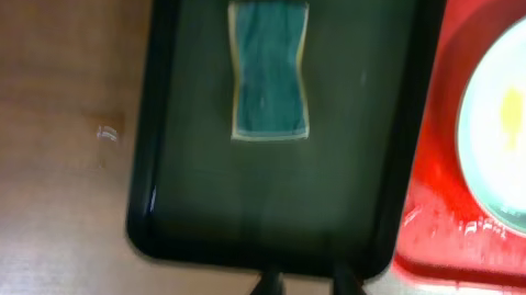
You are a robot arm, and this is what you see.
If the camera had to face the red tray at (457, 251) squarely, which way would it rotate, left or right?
right

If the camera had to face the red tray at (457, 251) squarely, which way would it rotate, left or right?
right

